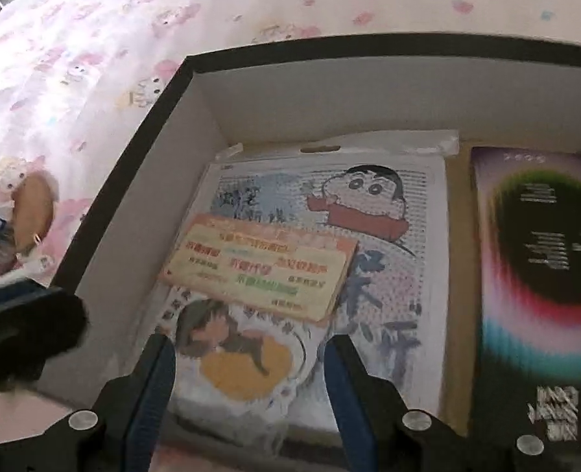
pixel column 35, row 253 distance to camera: 30.9 centimeters
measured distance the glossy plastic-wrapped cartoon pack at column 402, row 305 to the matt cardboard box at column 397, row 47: 15.2 centimeters
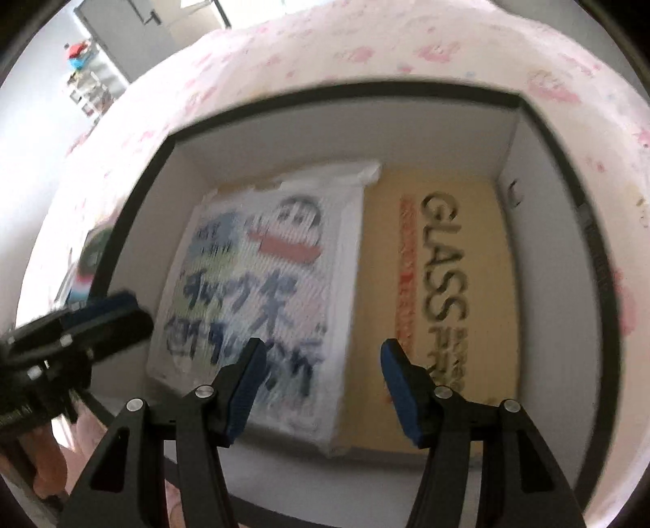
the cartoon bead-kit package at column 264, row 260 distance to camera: 16.7 centimeters
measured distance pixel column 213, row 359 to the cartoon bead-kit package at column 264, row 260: 7.7 centimeters
